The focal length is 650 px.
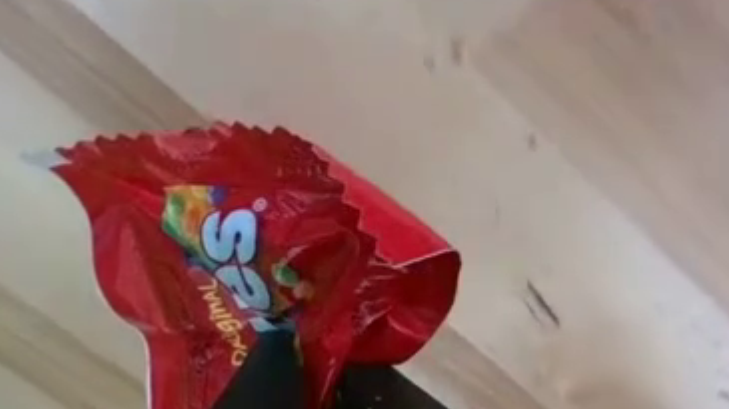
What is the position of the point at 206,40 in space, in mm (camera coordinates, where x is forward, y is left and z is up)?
(130, 32, 33)

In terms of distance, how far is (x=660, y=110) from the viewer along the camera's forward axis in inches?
5.28

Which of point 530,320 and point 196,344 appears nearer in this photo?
point 196,344

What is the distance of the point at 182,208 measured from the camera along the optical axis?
108 mm

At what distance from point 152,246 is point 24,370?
8.8cm

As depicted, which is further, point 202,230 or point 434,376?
point 434,376

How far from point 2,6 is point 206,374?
0.284ft

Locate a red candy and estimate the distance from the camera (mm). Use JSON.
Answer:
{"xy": [242, 276], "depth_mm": 106}

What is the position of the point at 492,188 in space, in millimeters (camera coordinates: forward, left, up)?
(141, -26, 3)

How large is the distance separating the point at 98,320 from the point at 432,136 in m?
0.095

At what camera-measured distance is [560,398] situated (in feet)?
0.533

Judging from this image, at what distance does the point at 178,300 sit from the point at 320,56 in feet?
0.181

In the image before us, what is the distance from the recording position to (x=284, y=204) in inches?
4.04

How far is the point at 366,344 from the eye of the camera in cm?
9.4

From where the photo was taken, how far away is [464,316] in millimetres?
154

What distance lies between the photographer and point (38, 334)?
0.529 feet

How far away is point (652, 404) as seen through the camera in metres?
0.162

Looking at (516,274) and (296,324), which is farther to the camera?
(516,274)
